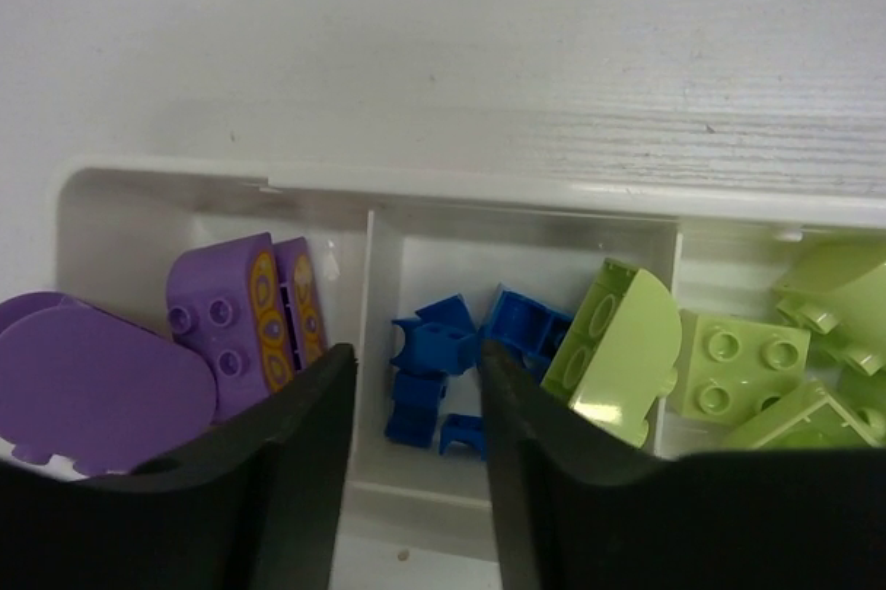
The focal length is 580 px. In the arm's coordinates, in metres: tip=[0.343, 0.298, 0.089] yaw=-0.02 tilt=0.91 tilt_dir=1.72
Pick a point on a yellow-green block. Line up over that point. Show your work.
Yellow-green block: pixel (611, 369)
Going straight down, the gripper lands at: (447, 340)
Error right in the image ≈ 0.049 m
Error up in the image ≈ -0.004 m
Image right, in the arm's axes = (cos(yaw), sin(yaw)) = (cos(-0.02), sin(-0.02)) = (1.000, -0.020)
Image up, in the arm's axes = (-sin(yaw), cos(yaw)) = (0.020, 1.000)
Move = error right × image right + error up × image up = 0.049 × (1.000, -0.020) + (-0.004) × (0.020, 1.000) = (0.049, -0.005) m
Target = tip + move = (0.343, 0.298) + (0.049, -0.005) = (0.392, 0.293) m
Length of the move = √(0.049² + (-0.005)²) = 0.049 m
Lined up before moving (within 0.02 m)? 0.049 ≥ 0.02, so no
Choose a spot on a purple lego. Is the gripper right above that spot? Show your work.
Purple lego: pixel (76, 383)
Going straight down, the gripper lands at: (447, 340)
Error right in the image ≈ -0.088 m
Error up in the image ≈ -0.007 m
Image right, in the arm's axes = (cos(yaw), sin(yaw)) = (cos(-0.02), sin(-0.02)) = (1.000, -0.020)
Image up, in the arm's axes = (-sin(yaw), cos(yaw)) = (0.020, 1.000)
Move = error right × image right + error up × image up = -0.088 × (1.000, -0.020) + (-0.007) × (0.020, 1.000) = (-0.088, -0.005) m
Target = tip + move = (0.343, 0.298) + (-0.088, -0.005) = (0.255, 0.293) m
Length of the move = √((-0.088)² + (-0.005)²) = 0.088 m
Lined up (within 0.02 m)? 0.088 ≥ 0.02, so no
